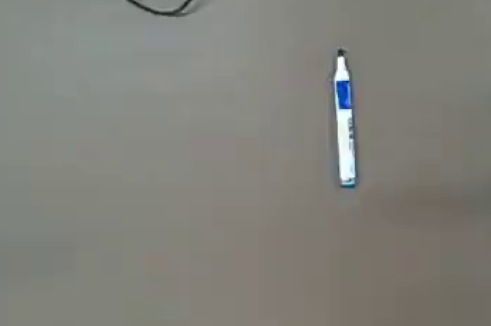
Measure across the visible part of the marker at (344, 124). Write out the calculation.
Actual size ~ 13.6 cm
Edge pixels: (340, 50), (348, 186)
Size in the image = sqrt((348 - 340)**2 + (186 - 50)**2) = 136 px
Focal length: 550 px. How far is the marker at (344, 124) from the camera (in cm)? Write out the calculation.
Depth = focal length * actual size / size in the image = 550 * 13.6 / 136 = 55.0 cm
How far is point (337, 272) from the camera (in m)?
0.58
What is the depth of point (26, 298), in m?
0.61
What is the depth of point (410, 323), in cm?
58.5
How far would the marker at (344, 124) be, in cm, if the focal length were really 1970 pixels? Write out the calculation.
Depth = focal length * actual size / size in the image = 1970 * 13.6 / 136 = 197.0 cm
